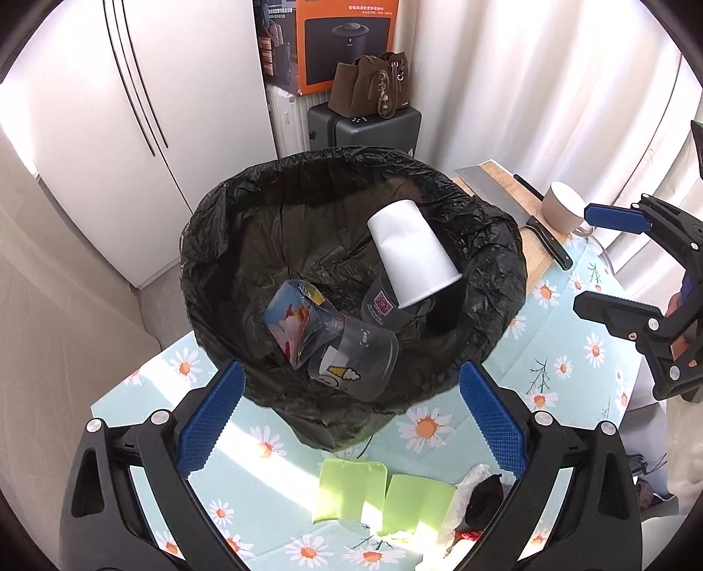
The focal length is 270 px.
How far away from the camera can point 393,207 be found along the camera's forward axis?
9.38 inches

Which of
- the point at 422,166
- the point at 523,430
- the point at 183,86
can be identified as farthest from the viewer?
the point at 183,86

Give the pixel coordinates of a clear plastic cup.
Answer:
[356,360]

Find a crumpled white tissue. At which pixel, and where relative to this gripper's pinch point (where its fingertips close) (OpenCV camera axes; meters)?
(466, 488), offset (0.142, 0.213, 0.109)

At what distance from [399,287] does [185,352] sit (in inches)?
11.77

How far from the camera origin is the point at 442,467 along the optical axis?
10.10 inches

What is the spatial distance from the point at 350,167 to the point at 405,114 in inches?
31.86

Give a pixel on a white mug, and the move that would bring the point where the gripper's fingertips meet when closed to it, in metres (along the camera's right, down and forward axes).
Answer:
(565, 207), offset (0.396, -0.180, 0.237)

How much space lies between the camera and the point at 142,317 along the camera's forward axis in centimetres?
108.9

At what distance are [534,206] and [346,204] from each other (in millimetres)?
423

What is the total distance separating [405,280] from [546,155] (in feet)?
2.570

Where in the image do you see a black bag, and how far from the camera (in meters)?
(211,246), 0.197 meters

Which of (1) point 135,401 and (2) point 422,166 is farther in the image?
(1) point 135,401

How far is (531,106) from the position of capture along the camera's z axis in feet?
1.830

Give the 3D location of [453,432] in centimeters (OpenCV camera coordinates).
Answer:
(12.5, 17.9, 27.8)

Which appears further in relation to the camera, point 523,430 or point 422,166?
point 422,166

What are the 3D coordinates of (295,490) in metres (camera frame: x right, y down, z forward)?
(-0.063, 0.236, 0.242)

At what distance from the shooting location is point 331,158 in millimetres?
247

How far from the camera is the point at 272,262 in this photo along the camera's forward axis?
0.313 meters

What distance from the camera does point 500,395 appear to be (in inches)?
3.09

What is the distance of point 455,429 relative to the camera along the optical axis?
11.02 inches

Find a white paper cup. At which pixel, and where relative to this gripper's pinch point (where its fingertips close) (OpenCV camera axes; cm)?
(413, 255), offset (5.6, -6.1, 10.3)

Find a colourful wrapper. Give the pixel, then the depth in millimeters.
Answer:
(295, 321), 292 millimeters
